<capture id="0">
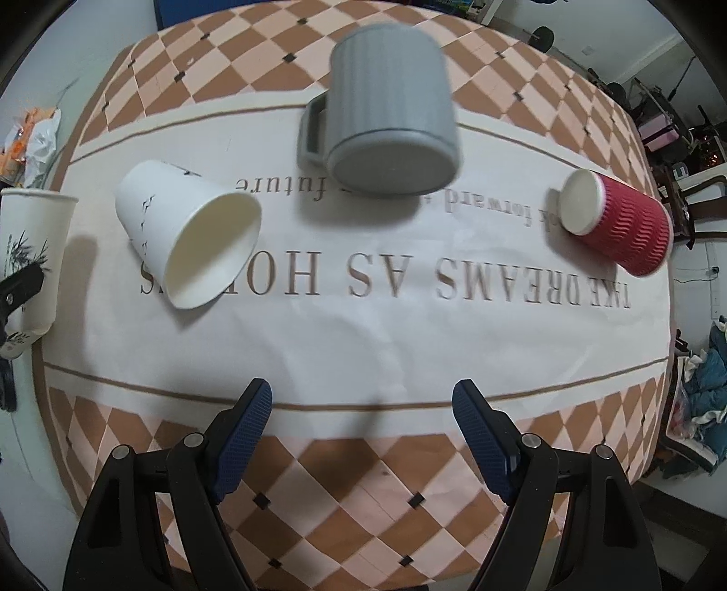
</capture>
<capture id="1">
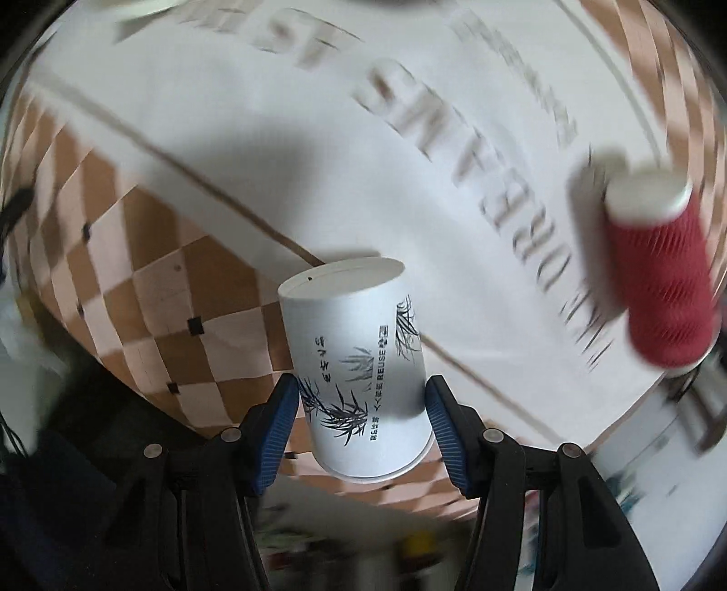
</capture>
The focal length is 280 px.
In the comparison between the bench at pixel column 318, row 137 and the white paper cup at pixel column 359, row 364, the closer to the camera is the white paper cup.
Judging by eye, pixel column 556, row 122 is 10.9 cm from the camera.
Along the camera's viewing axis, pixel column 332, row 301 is 9.5 cm out.
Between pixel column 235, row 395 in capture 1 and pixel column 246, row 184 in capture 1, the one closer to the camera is pixel column 246, row 184 in capture 1.
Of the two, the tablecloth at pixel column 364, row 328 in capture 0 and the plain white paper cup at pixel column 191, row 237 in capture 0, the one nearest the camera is the plain white paper cup.
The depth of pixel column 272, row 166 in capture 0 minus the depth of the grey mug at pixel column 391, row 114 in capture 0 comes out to 6.8 cm.
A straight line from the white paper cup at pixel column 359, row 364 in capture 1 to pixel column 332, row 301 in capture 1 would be 2.5 cm long.
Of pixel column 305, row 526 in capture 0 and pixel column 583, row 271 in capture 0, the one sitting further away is pixel column 583, row 271 in capture 0.
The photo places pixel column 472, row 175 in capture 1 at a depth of 13.4 cm.
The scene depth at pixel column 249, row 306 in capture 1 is 18.2 cm.
